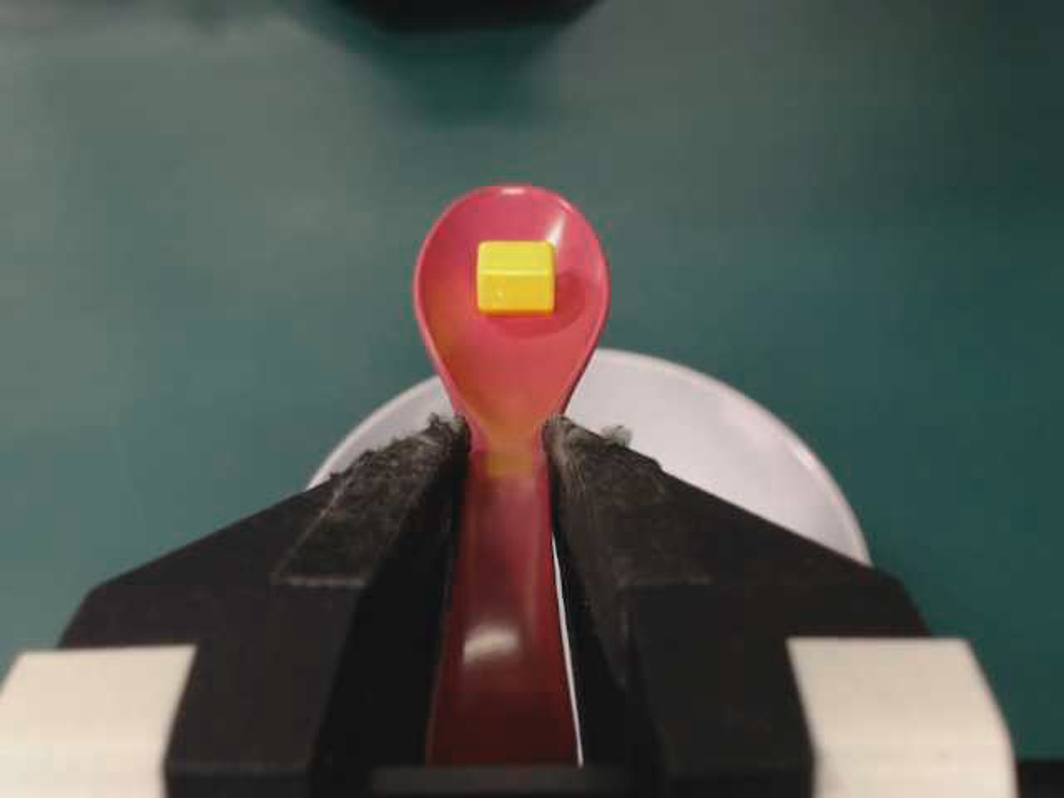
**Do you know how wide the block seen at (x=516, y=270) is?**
Approx. 1.4 centimetres

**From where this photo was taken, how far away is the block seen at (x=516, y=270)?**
Approx. 19.3 centimetres

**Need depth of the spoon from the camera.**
Approx. 18.1 centimetres

